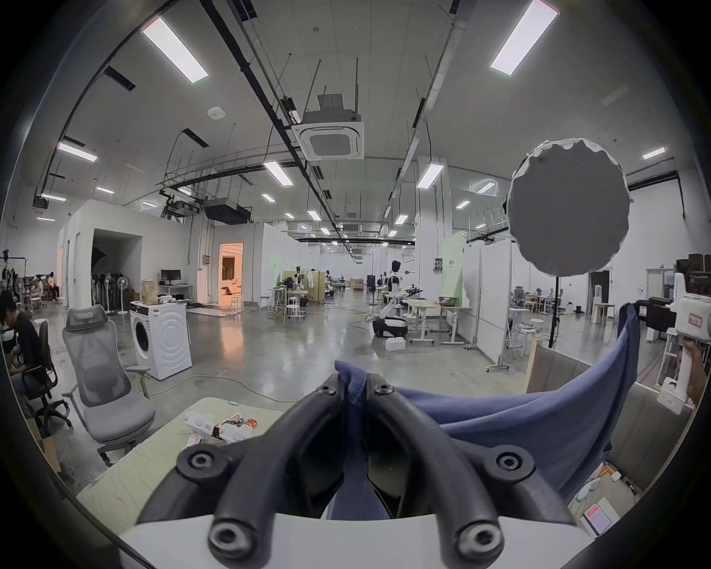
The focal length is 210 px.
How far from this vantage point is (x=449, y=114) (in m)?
3.543

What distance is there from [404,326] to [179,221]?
25.846ft

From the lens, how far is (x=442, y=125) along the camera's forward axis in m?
3.976

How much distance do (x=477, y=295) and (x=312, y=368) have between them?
115.14 inches

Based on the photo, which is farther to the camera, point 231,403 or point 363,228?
point 363,228

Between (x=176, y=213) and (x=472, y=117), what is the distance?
9.283m

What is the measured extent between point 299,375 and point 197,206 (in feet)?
23.426

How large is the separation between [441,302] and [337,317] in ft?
10.681

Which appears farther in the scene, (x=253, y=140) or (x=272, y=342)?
(x=253, y=140)

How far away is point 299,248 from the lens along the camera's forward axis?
749.7 cm

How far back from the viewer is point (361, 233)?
7772 millimetres

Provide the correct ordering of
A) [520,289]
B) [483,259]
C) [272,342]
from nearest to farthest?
1. [483,259]
2. [272,342]
3. [520,289]

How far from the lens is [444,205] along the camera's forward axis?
581.9 cm

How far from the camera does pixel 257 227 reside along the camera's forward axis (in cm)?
658.1

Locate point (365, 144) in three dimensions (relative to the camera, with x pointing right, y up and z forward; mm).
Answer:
(281, 4112, 5272)

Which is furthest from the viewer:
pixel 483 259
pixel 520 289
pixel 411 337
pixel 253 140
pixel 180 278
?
pixel 520 289

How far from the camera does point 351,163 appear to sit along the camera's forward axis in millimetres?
6228

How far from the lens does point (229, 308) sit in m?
5.978

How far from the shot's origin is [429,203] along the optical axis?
589.1 centimetres

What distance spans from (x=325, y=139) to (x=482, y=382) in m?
3.931

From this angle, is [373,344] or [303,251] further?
[303,251]

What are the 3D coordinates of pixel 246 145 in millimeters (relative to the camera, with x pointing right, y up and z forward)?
(-3263, 4158, 4796)

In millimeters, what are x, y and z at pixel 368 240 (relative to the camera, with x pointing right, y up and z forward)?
(436, 1577, 7399)
